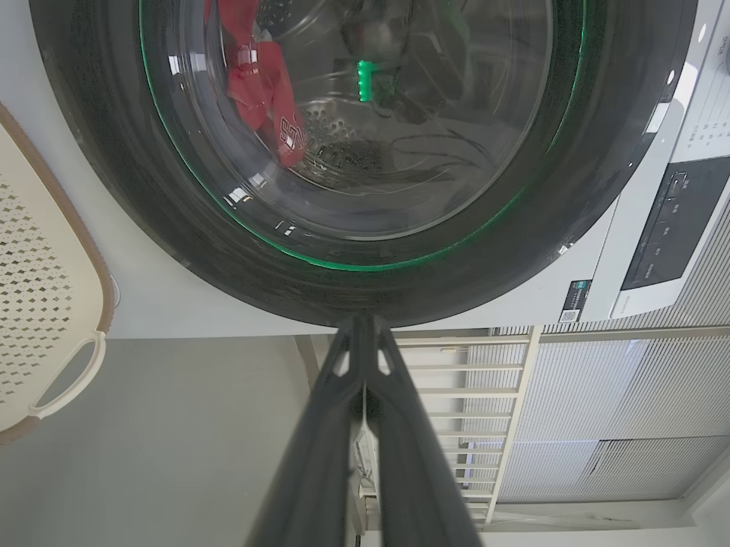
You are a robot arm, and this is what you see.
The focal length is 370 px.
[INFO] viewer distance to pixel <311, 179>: 16.5 in.
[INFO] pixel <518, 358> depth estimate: 59.5 in.
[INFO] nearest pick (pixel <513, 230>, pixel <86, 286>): Pixel <513, 230>.
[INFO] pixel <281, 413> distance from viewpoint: 54.9 in.
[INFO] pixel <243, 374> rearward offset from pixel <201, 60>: 30.6 in.
